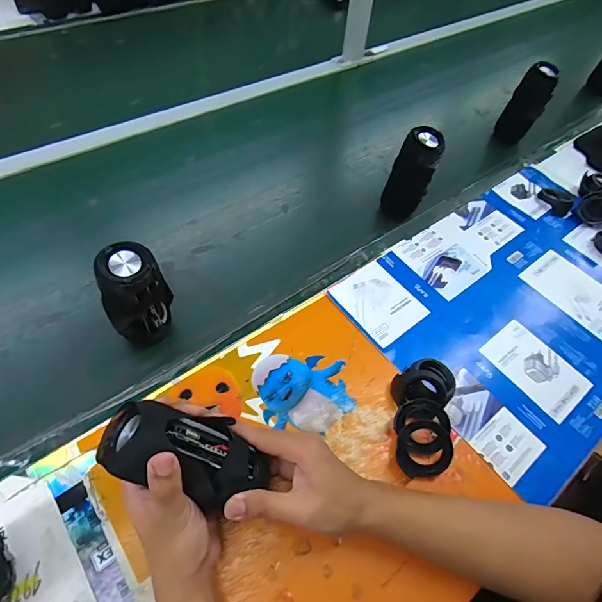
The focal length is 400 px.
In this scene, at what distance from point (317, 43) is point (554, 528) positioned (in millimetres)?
1795

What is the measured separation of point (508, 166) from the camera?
827 millimetres

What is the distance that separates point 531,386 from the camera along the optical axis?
1.741 ft

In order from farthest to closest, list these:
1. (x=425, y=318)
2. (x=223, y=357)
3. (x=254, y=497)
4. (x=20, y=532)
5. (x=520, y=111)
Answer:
1. (x=520, y=111)
2. (x=425, y=318)
3. (x=223, y=357)
4. (x=20, y=532)
5. (x=254, y=497)

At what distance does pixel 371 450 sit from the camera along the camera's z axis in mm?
470

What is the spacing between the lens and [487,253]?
0.67 m

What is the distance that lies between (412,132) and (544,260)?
0.31 m

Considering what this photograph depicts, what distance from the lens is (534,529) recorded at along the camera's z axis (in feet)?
1.24

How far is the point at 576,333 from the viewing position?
58.6 centimetres

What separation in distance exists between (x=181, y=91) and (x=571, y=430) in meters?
1.43

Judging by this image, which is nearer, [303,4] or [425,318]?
[425,318]

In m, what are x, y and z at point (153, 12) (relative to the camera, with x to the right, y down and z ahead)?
(-0.434, -0.848, 1.169)

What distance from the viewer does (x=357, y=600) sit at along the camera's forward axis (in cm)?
39.0

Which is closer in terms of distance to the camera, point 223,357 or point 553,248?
point 223,357

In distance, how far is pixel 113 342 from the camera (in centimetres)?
52.5

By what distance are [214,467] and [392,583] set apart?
222 millimetres

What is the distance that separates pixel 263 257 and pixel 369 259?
0.17 metres

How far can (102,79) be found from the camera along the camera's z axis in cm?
113.0

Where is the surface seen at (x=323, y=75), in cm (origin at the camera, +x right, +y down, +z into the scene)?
(5.8, -58.6, 103.5)

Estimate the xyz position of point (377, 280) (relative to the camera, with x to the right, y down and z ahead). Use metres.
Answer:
(0.118, -0.031, 0.615)

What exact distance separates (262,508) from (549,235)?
65.8 cm

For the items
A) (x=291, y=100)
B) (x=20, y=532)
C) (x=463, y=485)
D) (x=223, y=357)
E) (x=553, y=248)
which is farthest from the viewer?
(x=291, y=100)
